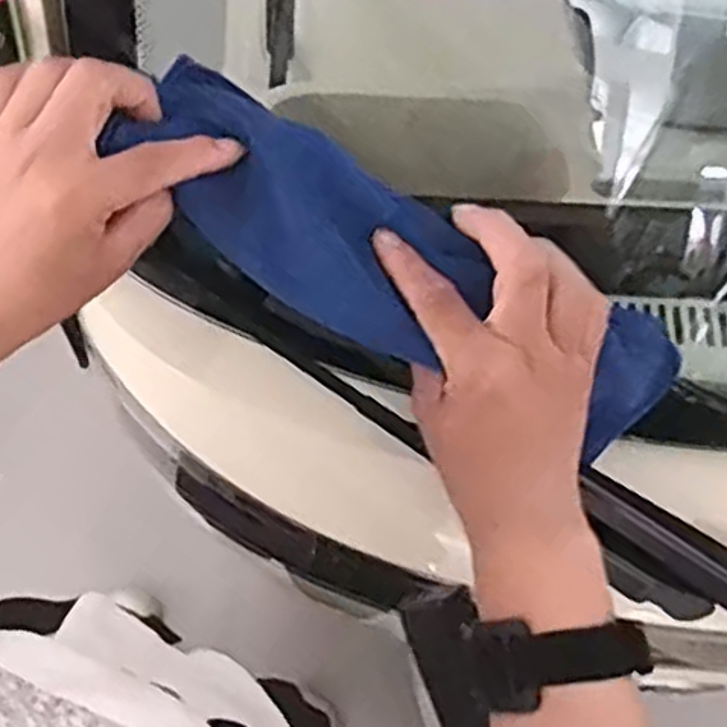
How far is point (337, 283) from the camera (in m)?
0.407
